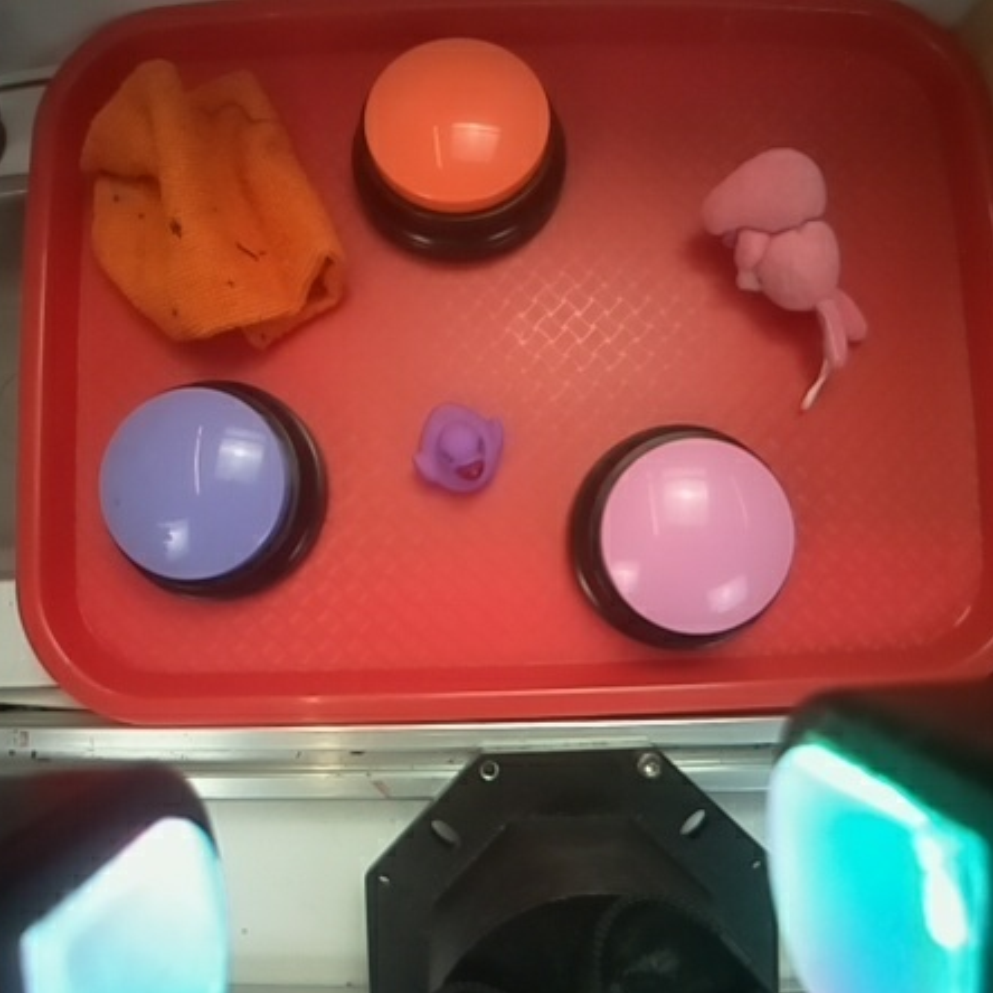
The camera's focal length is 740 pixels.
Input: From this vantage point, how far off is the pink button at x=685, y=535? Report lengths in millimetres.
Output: around 268 millimetres
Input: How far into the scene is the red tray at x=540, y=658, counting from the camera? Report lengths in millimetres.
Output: around 300 millimetres
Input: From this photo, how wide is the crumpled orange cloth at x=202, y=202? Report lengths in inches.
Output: around 3.6 inches
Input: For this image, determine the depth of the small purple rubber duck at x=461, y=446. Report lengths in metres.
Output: around 0.278 metres
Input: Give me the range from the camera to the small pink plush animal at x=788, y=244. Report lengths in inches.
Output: around 10.9 inches
